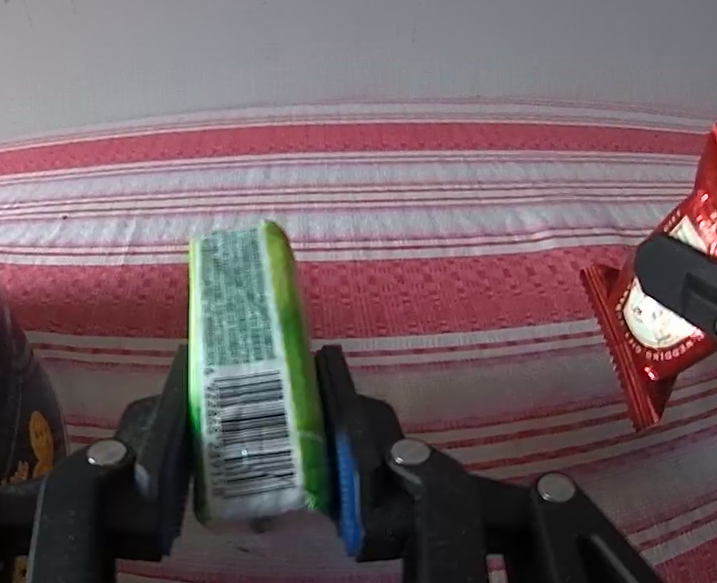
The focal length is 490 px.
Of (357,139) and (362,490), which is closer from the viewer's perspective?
(362,490)

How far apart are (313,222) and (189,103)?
0.202 meters

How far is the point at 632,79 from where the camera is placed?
0.418 m

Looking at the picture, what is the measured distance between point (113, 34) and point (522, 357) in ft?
1.230

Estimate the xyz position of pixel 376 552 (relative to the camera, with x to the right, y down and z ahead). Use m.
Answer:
(0.005, 0.043, 0.073)

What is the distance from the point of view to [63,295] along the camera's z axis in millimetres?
213

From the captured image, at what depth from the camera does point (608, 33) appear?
0.382 m

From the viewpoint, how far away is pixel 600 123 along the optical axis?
1.280 feet

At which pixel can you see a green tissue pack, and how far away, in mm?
(252, 370), 100 mm

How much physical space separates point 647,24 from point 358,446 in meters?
0.508

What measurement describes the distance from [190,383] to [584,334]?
0.177 meters

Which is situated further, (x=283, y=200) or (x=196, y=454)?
(x=283, y=200)

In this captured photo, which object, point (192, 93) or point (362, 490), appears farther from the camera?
point (192, 93)

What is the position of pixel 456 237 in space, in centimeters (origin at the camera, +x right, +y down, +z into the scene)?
(5.3, -2.8, 25.8)

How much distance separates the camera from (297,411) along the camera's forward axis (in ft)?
0.310

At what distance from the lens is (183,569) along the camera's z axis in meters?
0.127

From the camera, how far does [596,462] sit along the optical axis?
0.527 ft

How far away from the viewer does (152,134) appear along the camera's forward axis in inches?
13.74
